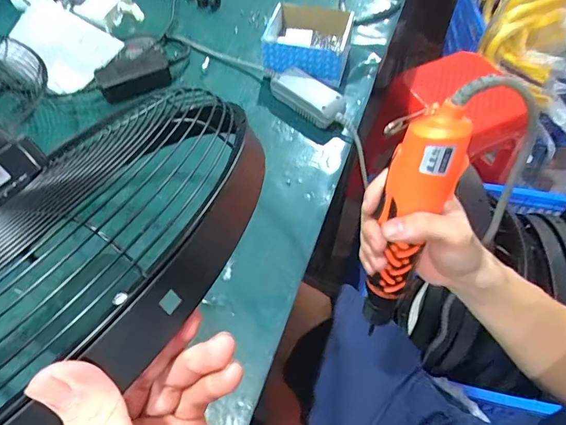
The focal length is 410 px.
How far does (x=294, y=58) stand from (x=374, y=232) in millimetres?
395

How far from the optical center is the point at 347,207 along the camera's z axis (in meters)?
1.217

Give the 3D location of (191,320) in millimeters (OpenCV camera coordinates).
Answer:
(-48, 56, 212)

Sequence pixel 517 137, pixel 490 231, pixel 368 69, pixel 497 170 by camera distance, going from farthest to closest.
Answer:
pixel 497 170 > pixel 517 137 > pixel 368 69 > pixel 490 231

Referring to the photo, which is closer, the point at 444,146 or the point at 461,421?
the point at 444,146

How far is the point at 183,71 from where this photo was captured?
0.692 m

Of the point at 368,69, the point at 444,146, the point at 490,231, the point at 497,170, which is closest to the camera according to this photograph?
the point at 444,146

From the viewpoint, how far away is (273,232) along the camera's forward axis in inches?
20.56

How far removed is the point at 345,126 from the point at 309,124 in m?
0.054

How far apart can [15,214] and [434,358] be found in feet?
2.199

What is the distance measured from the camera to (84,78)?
68.4 cm

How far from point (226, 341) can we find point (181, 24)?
714 mm

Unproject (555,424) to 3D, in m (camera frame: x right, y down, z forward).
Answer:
(0.216, 0.169, 0.329)

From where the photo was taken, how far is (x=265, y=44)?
2.093ft

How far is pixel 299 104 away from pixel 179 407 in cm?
49.6

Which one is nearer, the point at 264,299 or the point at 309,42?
the point at 264,299

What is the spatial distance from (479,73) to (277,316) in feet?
3.164

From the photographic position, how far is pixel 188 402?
8.19 inches

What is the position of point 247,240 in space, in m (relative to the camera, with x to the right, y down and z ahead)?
(-0.044, 0.035, 0.510)

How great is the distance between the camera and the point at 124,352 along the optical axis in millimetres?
232

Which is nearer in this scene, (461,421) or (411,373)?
(461,421)

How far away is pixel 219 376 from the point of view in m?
0.197

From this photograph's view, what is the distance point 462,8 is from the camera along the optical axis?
1327 millimetres
